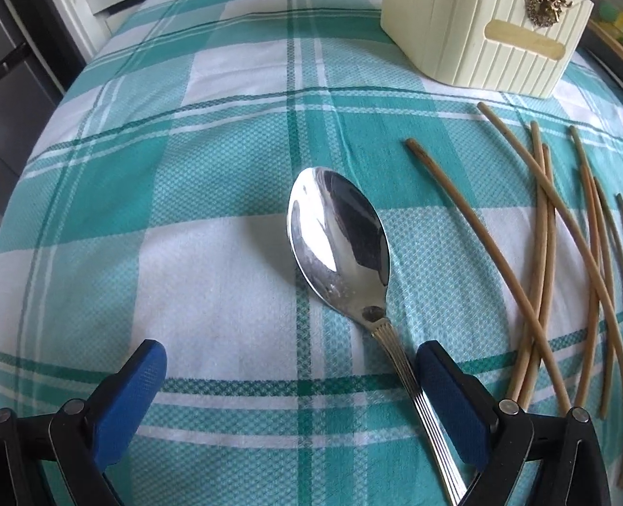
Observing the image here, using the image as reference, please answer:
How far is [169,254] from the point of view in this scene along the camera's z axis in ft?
0.44

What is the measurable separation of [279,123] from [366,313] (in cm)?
12.0

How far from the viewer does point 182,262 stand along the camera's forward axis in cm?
13.2

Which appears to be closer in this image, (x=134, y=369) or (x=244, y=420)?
(x=134, y=369)

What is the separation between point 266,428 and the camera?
0.10 m

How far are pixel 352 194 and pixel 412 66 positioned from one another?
0.15m

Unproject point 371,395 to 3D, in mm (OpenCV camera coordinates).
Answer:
(25, 57, 108)

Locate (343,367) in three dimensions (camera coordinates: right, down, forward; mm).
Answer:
(13, 45, 112)

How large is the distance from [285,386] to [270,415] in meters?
0.01

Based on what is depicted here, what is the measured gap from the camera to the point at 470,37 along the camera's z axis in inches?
5.62

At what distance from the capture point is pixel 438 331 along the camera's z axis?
11.7 centimetres

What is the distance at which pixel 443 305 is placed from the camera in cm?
12.2

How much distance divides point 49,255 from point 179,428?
0.452ft

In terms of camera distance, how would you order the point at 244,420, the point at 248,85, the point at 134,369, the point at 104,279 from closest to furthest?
the point at 134,369 → the point at 244,420 → the point at 104,279 → the point at 248,85

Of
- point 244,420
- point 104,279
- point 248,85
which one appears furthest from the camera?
point 248,85

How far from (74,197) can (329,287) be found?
178mm

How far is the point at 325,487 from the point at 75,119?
0.33m

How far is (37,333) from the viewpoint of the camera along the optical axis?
0.379 feet

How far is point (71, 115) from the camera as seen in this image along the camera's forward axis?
0.640 ft

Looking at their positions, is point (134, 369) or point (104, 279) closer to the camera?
point (134, 369)

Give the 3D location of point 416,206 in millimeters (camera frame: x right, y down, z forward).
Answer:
(52, -23, 142)

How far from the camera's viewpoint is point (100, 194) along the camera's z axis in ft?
0.50

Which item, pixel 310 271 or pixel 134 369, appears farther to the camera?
pixel 310 271
